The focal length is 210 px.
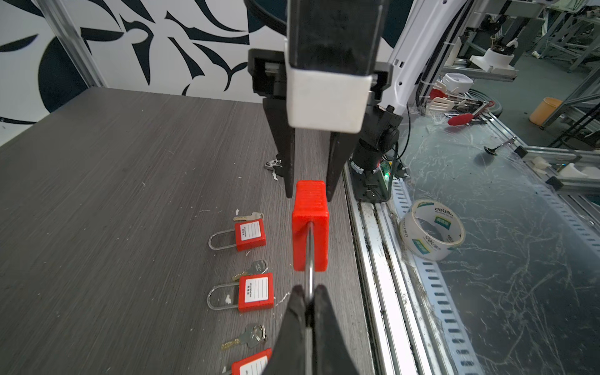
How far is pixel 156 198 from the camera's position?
383 mm

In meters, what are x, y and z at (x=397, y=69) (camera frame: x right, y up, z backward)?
(0.154, 0.175, -0.359)

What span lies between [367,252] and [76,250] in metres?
0.45

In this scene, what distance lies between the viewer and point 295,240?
0.12 meters

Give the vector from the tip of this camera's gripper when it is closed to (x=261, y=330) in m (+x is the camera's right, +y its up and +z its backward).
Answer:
(-0.059, -0.132, -0.176)

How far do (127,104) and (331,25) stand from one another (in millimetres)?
722

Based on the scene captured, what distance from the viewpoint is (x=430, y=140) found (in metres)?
0.59

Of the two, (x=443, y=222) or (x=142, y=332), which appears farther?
(x=443, y=222)

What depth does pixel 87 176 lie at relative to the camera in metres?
0.40

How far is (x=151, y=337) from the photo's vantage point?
25.4cm

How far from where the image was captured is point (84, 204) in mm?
360

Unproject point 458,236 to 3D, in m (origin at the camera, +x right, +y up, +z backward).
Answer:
(0.246, -0.088, -0.344)

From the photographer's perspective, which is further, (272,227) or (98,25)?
(98,25)

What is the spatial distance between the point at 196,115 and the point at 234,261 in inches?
16.35

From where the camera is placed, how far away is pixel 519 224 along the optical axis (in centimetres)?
42.5

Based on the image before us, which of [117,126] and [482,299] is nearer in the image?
[482,299]

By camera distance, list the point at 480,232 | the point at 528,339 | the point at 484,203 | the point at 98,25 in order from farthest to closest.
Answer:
the point at 98,25
the point at 484,203
the point at 480,232
the point at 528,339

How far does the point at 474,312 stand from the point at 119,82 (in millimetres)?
1023

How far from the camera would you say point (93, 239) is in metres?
0.32

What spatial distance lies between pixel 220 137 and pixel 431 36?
46.3 centimetres

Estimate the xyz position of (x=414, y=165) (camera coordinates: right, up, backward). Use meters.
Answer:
(0.261, 0.031, -0.516)

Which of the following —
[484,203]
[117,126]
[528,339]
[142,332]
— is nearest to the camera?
[142,332]

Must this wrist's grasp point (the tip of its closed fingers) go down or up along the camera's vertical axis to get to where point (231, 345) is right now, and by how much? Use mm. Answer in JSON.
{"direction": "down", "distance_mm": 140}

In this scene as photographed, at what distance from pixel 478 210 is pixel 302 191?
0.48m

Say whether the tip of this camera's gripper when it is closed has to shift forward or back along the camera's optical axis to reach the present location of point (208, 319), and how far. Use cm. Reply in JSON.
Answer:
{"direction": "forward", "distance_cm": 17.8}

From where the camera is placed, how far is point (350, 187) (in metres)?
0.45

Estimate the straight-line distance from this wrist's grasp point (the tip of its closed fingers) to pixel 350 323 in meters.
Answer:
0.24
